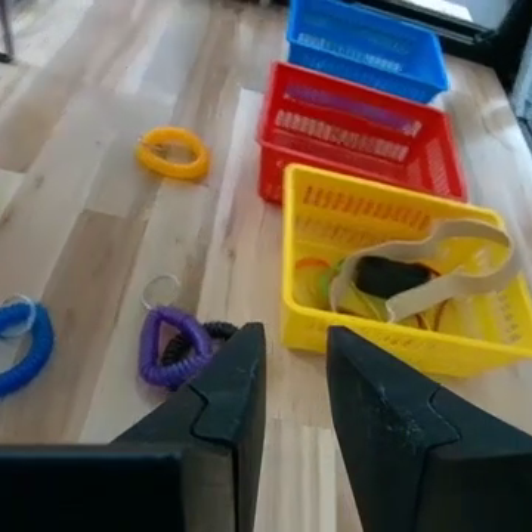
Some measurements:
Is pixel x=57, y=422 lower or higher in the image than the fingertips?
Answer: lower
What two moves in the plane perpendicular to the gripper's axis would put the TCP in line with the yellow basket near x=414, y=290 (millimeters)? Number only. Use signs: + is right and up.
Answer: (95, -62)
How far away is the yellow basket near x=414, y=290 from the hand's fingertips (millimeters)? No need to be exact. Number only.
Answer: 222
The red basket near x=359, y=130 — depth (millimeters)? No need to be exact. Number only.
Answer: 409
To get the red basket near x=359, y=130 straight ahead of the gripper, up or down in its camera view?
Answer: up
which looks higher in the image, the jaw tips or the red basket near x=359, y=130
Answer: the red basket near x=359, y=130
